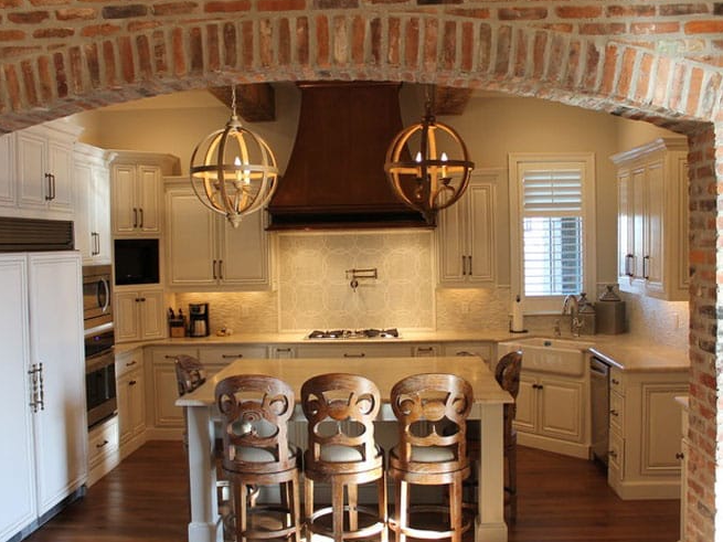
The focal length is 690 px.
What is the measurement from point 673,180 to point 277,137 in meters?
3.80

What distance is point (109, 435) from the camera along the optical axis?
227 inches

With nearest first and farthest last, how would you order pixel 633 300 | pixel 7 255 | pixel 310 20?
pixel 310 20 < pixel 7 255 < pixel 633 300

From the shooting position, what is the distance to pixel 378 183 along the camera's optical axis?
6591 millimetres

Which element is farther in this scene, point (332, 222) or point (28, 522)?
point (332, 222)

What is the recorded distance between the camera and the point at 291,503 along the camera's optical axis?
4172 millimetres

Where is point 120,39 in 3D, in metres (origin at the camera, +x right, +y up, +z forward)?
(-1.01, 0.97, 2.87)

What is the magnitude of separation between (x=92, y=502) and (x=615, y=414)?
12.9 feet

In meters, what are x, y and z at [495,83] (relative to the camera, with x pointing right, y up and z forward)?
(0.56, 0.79, 2.93)

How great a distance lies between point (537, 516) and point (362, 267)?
322 cm

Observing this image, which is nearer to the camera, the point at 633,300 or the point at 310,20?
the point at 310,20

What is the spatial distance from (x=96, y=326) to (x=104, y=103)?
9.52ft

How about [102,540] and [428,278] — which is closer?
[102,540]

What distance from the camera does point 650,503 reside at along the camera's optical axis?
4.94 metres

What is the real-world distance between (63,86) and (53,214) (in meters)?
2.23

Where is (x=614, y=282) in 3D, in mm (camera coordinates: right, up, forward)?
(2504, -109, 6945)

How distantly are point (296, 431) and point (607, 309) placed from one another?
3.36 metres

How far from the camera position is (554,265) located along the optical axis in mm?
6990

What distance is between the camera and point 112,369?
5.79m

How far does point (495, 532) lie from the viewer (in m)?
4.18

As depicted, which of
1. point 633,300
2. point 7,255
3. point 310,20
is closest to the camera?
point 310,20

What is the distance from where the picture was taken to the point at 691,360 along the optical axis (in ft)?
10.5

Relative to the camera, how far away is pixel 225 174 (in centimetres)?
456
